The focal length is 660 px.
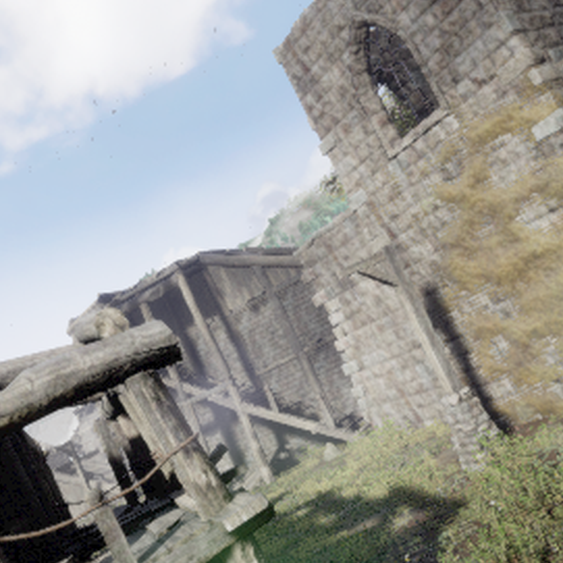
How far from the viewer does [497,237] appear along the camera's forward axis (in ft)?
49.5

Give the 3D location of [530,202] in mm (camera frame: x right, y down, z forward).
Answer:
(4932, -1568, 14251)

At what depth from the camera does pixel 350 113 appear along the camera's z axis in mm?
17320

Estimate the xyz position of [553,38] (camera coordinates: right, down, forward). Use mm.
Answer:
(5274, -4787, 14092)

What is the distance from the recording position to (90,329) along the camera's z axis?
8.15 m

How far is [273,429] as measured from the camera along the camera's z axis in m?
29.3

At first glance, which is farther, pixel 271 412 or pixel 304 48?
pixel 271 412

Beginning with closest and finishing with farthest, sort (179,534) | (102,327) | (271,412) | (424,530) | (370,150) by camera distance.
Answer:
(179,534) < (102,327) < (424,530) < (370,150) < (271,412)

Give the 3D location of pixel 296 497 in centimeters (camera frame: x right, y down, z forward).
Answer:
(36, 699, 2146)

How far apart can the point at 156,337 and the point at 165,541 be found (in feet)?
7.58

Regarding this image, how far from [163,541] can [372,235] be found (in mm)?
11979

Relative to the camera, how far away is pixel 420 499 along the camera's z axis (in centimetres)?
1525

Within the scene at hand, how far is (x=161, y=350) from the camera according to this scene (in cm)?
773

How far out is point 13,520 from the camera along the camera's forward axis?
842cm

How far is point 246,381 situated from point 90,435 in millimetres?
38661

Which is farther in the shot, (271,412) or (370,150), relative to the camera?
(271,412)

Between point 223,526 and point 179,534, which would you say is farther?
point 179,534

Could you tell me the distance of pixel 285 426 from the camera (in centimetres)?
2903

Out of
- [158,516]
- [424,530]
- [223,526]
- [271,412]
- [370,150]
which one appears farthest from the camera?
[271,412]

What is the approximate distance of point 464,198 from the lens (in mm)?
15438

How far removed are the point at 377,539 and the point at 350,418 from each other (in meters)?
14.0

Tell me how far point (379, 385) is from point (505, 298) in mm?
7136

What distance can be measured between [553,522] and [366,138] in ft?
32.9
